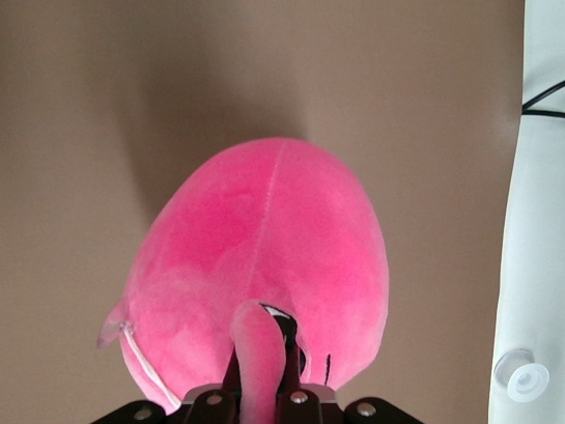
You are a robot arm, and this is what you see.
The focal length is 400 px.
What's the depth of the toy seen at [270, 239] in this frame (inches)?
7.2 inches.
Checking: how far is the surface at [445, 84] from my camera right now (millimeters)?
407 millimeters.
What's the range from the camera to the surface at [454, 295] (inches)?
18.3 inches.
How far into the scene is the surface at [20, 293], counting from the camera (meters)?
0.390 meters.
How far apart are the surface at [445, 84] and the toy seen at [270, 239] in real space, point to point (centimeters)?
31.7 centimeters.
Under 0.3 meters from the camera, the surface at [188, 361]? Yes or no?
Yes.
